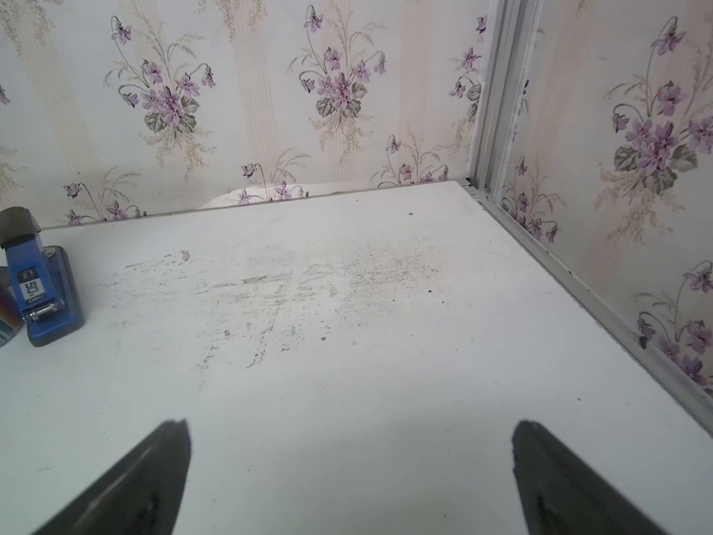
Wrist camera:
end effector tip to the blue stapler distance = 323mm
